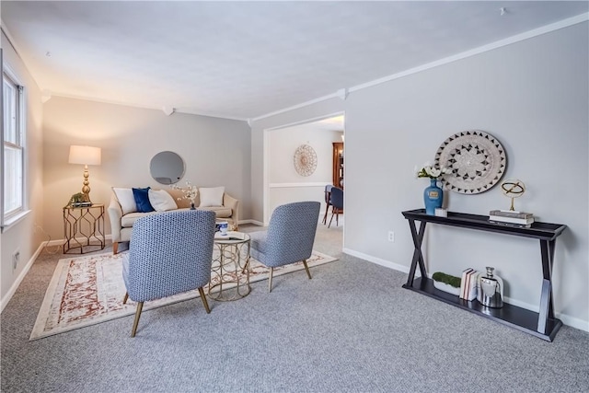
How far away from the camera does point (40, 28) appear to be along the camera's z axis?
2400 millimetres

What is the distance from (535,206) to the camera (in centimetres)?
245

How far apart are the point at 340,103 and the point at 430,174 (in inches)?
69.8

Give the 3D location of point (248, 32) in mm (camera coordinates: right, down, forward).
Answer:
(-369, -1327, 2447)

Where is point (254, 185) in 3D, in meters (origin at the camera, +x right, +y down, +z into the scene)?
(-0.84, -0.23, 6.38)

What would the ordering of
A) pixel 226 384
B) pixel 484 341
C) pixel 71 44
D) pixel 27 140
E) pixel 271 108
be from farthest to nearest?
pixel 271 108 → pixel 27 140 → pixel 71 44 → pixel 484 341 → pixel 226 384

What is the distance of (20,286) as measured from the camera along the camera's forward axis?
2.87 meters

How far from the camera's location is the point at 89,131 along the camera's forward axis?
4.64m

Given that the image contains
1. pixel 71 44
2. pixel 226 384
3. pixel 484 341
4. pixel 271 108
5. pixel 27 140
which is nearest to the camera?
pixel 226 384

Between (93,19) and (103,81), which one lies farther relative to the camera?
(103,81)

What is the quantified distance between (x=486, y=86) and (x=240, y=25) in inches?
86.3

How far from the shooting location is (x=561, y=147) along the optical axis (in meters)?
2.31

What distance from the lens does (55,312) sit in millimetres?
2391

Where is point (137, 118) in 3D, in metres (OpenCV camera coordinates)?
(-2.61, -1.30, 5.03)

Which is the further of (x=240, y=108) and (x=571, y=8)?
(x=240, y=108)

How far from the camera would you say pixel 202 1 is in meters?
2.01

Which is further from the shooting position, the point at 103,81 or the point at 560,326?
the point at 103,81

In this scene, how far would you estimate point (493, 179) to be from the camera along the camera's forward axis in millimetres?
2641

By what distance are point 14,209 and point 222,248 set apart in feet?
7.38

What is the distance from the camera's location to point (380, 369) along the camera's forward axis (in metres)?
1.75

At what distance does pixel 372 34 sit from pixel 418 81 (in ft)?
3.31

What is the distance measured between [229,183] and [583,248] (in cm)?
525

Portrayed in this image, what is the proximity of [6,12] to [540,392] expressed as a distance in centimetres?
414
